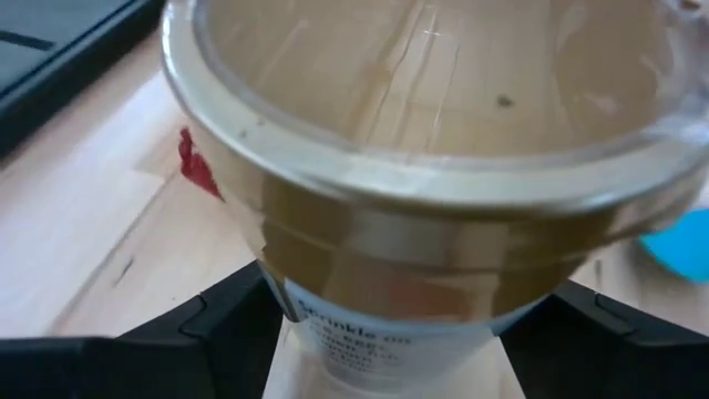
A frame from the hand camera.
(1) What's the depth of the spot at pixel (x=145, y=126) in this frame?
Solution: 8.2 in
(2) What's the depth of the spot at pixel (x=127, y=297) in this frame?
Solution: 5.9 in
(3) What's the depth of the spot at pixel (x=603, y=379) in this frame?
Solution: 2.4 in
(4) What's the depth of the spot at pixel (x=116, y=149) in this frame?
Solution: 7.8 in
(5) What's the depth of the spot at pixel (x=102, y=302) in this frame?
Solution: 5.9 in
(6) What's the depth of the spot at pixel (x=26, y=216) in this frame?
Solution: 6.8 in
